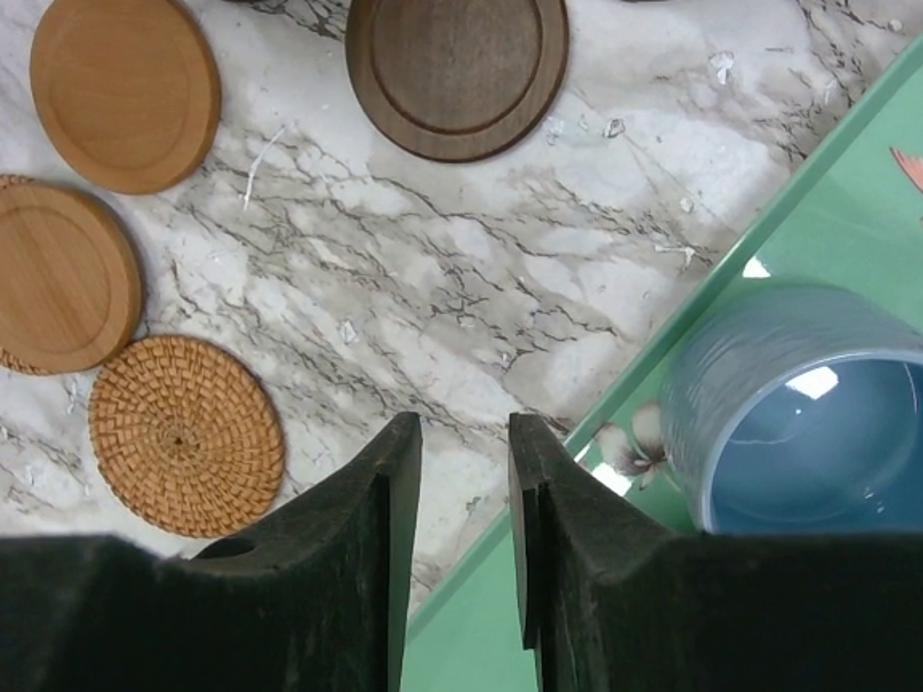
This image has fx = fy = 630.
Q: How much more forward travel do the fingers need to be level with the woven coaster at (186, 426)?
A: 8.8 centimeters from the fingertips.
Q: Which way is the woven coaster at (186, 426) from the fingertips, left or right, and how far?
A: For the woven coaster at (186, 426): 14.4 centimeters left.
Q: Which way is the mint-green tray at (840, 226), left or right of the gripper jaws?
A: Right, no doubt.
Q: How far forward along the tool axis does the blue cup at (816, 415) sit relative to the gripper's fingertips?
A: Approximately 5.6 centimeters.
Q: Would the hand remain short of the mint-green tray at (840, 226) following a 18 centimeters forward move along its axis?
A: no
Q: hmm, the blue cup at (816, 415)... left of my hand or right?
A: Right, that's it.
